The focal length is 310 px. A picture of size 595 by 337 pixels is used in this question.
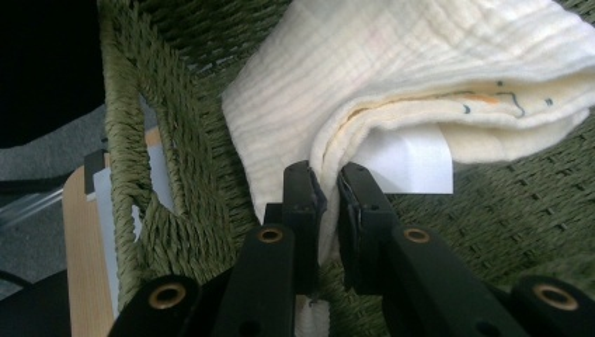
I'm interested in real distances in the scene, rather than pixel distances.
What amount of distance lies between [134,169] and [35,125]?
120.3cm

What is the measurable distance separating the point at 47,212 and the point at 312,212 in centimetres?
139.9

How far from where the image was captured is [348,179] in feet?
0.31

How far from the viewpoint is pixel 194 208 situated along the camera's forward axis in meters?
0.17

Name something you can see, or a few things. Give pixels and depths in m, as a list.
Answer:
- cloth [392, 63]: 0.129 m

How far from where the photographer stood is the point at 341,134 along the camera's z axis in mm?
109

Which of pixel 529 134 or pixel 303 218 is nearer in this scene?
pixel 303 218

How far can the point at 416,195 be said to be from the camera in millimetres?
201

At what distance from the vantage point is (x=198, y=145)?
0.730 feet

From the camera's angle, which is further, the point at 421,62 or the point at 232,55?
the point at 232,55

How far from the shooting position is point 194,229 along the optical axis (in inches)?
5.99

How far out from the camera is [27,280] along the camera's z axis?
102.4 cm

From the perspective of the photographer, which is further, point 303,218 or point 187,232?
point 187,232

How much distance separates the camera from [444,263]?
0.06 metres

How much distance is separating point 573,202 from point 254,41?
0.27 m

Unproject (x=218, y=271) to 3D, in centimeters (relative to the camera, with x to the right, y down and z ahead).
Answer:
(-4.2, 5.5, 16.1)

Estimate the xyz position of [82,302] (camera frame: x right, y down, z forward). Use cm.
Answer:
(-16.8, 10.5, 23.7)

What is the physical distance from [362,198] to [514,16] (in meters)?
0.09
